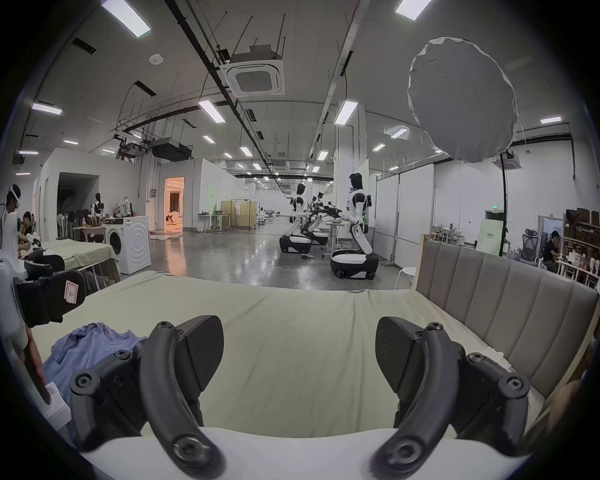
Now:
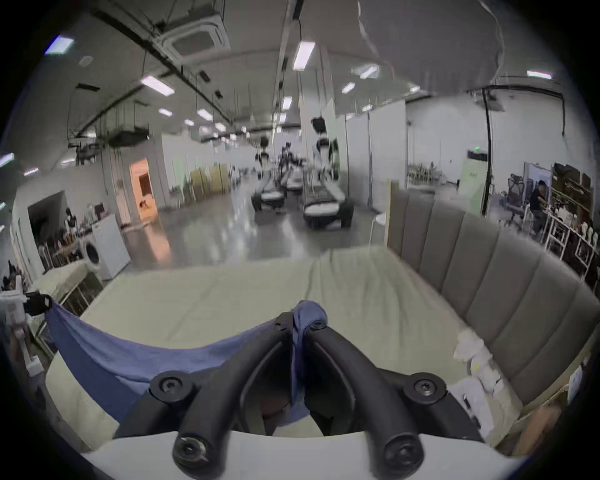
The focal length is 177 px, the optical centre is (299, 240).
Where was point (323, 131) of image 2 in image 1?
[360, 187]
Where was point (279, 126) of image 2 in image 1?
[311, 176]
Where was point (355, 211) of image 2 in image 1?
[379, 264]
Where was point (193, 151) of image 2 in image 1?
[227, 183]
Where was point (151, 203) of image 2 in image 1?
[177, 221]
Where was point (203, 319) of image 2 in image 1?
[251, 328]
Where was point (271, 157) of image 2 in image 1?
[305, 203]
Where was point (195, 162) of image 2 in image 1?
[227, 194]
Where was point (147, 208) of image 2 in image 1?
[171, 223]
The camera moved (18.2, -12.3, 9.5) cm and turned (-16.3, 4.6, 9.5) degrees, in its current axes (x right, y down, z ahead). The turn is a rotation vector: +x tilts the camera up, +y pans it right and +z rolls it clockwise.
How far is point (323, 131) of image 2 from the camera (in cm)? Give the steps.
In image 1: (360, 187)
Lens distortion: too large to triangulate
Depth by eye ≈ 208.2 cm
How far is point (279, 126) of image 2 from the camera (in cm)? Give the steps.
In image 1: (311, 176)
Lens distortion: too large to triangulate
Depth by eye ≈ 686.2 cm
